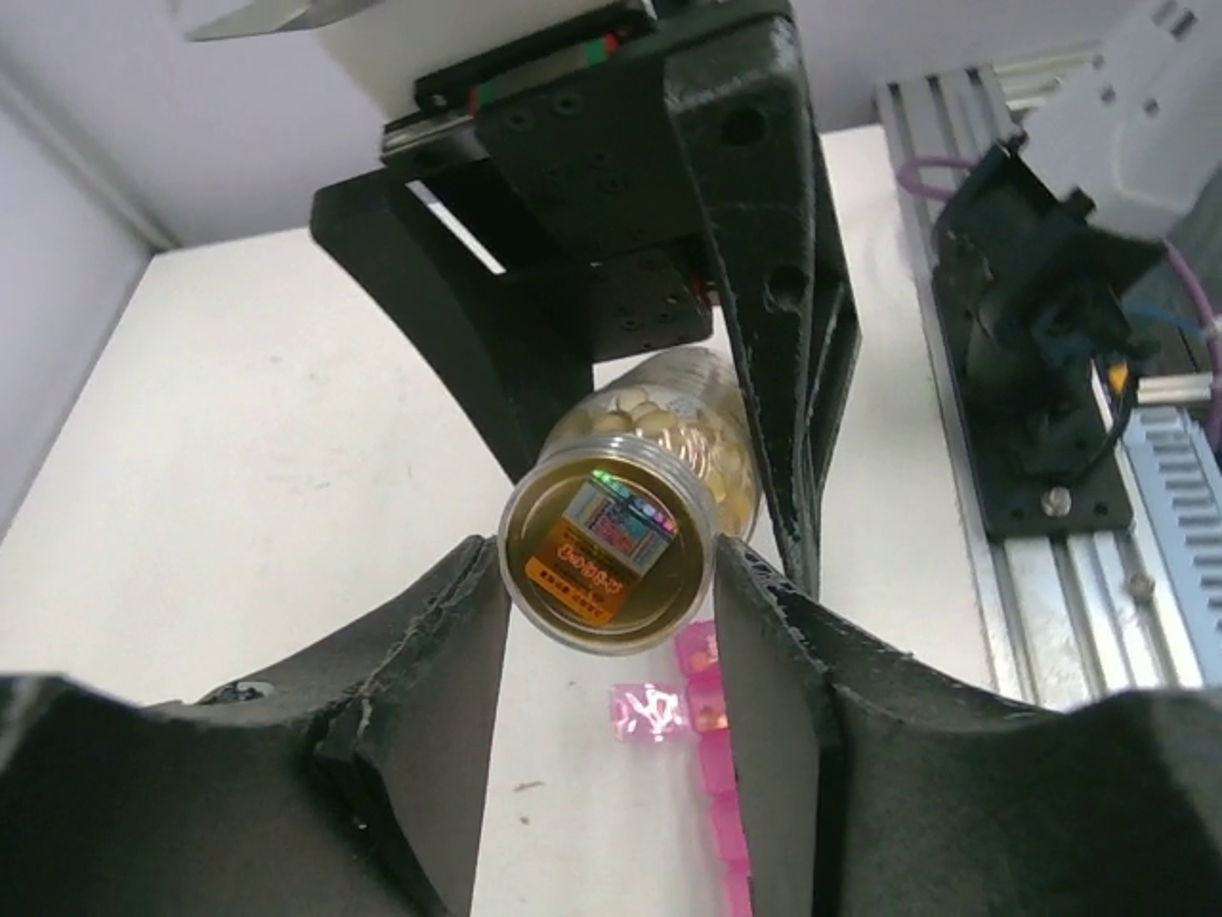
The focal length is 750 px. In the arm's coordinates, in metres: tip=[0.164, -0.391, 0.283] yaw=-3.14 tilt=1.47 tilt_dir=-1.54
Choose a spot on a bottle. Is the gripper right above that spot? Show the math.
Bottle: at (642, 476)
Going straight down, the gripper lands at: (612, 556)
Offset right in the image ~ 0.011 m
Offset up in the image ~ 0.003 m
Image right, in the arm's axes = (cos(yaw), sin(yaw)) = (cos(-3.14), sin(-3.14)) = (-1.000, -0.002)
Image up, in the arm's axes = (-sin(yaw), cos(yaw)) = (0.002, -1.000)
Move = offset right * image right + offset up * image up = 0.011 * (-1.000, -0.002) + 0.003 * (0.002, -1.000) = (-0.011, -0.003) m
Goal = tip + move = (0.164, -0.391) + (-0.011, -0.003) = (0.153, -0.394) m
Distance to move = sqrt((-0.011)**2 + (-0.003)**2) = 0.011 m
Lined up (within 0.02 m)? 0.011 < 0.02, so yes
